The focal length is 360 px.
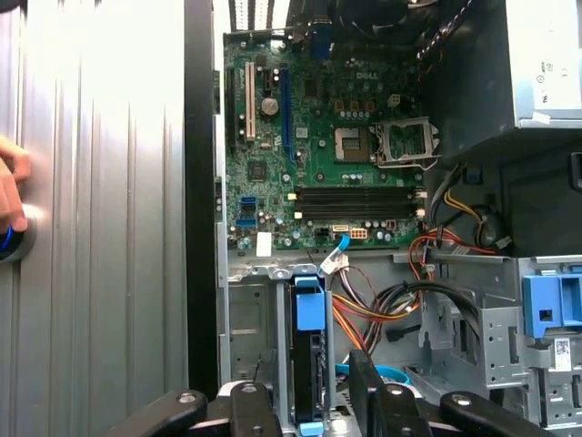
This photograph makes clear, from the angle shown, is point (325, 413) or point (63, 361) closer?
point (325, 413)

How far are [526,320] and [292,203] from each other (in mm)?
243

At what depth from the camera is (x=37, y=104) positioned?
15.69 inches

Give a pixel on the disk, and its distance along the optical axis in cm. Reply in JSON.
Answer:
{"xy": [310, 355], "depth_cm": 26.3}

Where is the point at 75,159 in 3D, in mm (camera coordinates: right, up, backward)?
(-242, 71, -399)

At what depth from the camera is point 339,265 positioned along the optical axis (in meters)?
0.404

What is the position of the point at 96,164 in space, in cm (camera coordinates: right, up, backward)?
(-21.9, 6.6, -40.2)

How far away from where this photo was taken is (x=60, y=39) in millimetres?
406

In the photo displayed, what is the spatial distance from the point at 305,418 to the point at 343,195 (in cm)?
23.4

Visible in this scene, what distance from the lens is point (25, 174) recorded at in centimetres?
38.2

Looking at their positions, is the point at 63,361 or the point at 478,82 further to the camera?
the point at 63,361

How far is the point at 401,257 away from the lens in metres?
0.421

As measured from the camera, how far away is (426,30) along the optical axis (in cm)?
37.1

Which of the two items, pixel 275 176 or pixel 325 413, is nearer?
pixel 325 413

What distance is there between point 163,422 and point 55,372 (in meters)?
0.381

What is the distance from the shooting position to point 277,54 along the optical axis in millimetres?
415

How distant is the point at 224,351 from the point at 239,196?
0.196 metres

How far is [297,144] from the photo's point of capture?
41.2cm
